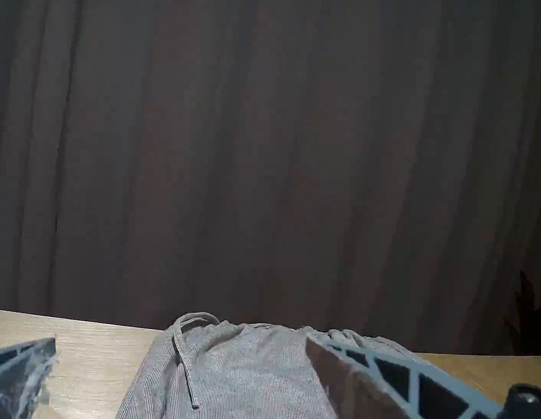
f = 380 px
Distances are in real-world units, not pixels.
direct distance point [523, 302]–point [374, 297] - 53 cm
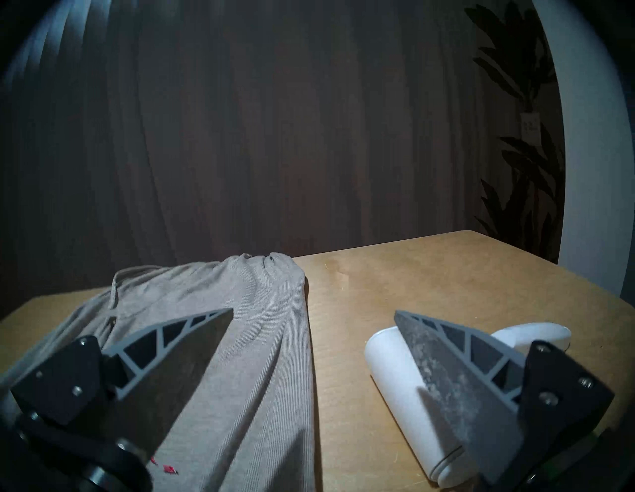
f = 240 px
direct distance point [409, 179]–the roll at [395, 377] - 108 cm
